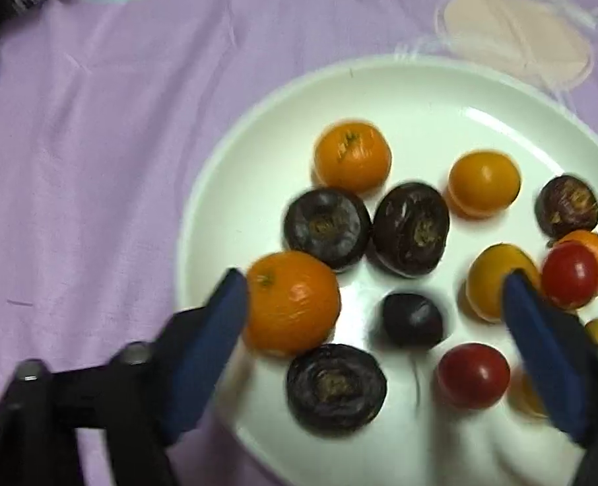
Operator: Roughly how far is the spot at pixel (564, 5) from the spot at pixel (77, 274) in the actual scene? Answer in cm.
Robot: roughly 51 cm
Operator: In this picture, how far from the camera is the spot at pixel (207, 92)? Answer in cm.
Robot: About 26 cm.
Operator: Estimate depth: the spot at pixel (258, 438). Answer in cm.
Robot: About 14 cm from the camera.
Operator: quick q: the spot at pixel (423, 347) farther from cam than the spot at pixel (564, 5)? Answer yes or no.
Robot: No
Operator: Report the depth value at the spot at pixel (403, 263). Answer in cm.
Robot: That's 18 cm.
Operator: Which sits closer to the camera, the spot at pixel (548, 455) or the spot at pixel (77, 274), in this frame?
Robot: The spot at pixel (548, 455) is in front.
